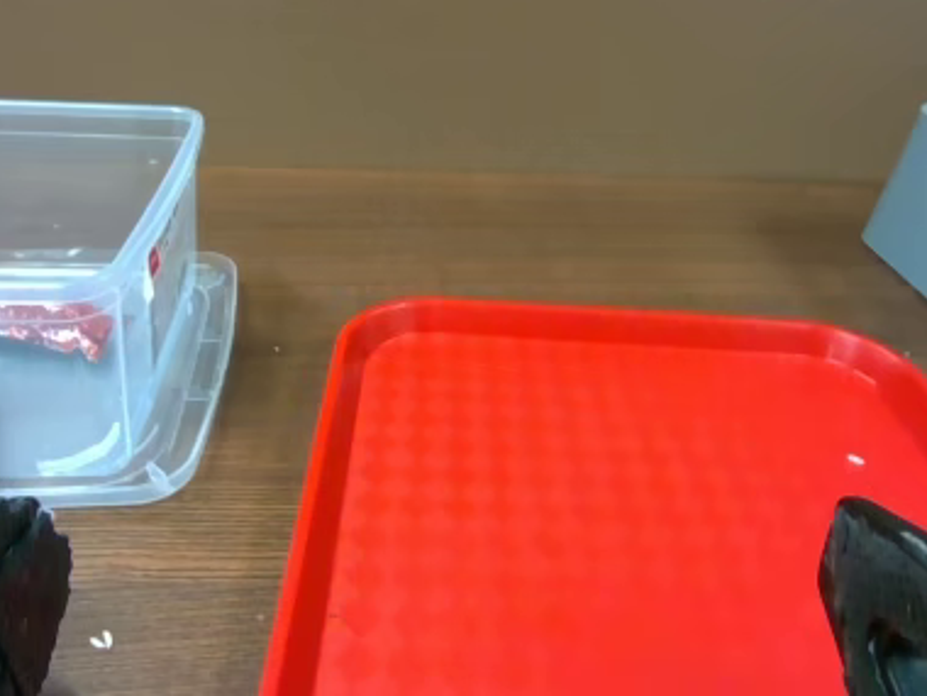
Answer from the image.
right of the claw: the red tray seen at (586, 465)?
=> Yes.
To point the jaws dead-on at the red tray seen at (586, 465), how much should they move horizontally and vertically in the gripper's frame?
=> Right 6.2 centimeters, down 16.3 centimeters.
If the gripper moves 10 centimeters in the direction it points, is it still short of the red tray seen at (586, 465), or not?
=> Yes.
